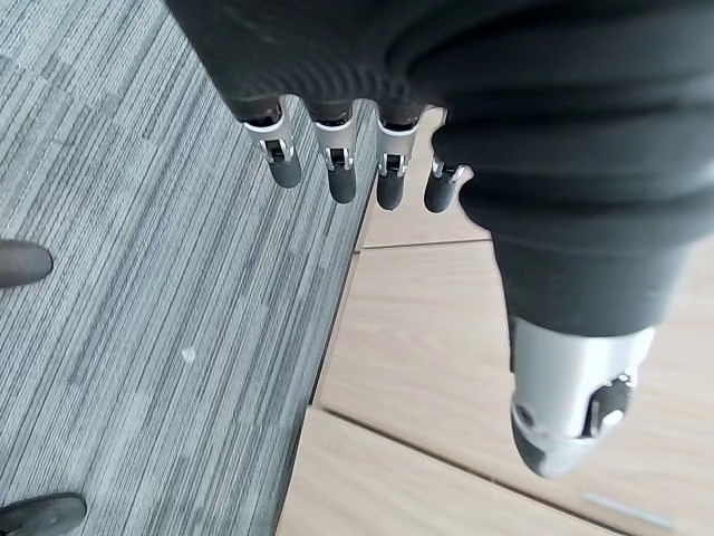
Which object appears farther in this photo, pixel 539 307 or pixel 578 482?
pixel 578 482

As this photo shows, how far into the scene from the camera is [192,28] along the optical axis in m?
0.067

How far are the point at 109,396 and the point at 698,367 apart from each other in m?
0.862

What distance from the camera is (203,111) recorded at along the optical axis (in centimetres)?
68.2

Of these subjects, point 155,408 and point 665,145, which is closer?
point 665,145

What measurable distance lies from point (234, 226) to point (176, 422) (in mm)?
395

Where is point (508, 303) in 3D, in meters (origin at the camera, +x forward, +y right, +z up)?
(0.071, 0.029, -0.003)

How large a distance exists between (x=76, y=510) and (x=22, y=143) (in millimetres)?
559

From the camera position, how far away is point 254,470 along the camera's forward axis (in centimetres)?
77.5

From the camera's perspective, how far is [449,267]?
74.4 cm

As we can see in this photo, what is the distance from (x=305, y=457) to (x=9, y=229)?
687mm

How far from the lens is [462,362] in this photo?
2.139 ft

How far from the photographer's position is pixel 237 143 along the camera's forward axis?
0.731 metres

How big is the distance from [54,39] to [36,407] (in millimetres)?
551

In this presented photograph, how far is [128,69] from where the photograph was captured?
59.4cm

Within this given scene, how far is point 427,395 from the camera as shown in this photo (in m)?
0.673

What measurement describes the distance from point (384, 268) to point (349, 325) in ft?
0.546

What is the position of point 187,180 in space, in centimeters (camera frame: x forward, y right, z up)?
(66.3, -33.5, 19.9)

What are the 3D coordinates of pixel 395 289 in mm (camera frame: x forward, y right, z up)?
(816, 71, -8)

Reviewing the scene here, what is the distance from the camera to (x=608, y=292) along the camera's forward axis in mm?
55

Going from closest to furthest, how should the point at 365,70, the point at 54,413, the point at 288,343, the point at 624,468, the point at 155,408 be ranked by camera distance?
the point at 365,70
the point at 624,468
the point at 54,413
the point at 155,408
the point at 288,343

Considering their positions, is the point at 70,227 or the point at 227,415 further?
the point at 227,415

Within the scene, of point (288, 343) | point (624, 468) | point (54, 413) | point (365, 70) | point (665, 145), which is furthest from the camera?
point (288, 343)
